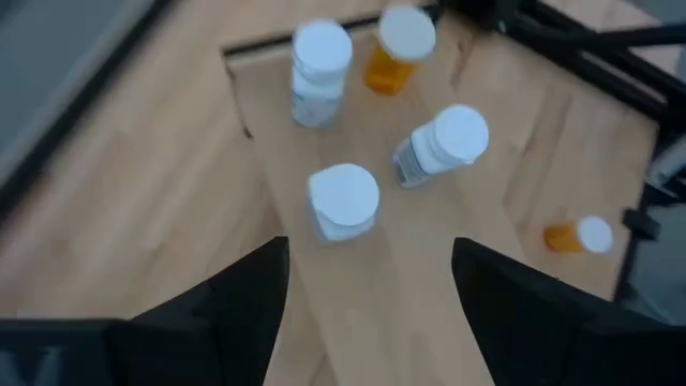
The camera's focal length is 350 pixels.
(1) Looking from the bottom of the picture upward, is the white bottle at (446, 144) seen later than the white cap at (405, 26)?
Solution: no
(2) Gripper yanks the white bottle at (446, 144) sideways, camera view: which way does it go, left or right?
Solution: left
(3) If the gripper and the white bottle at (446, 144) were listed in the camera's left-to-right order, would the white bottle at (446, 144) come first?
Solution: no
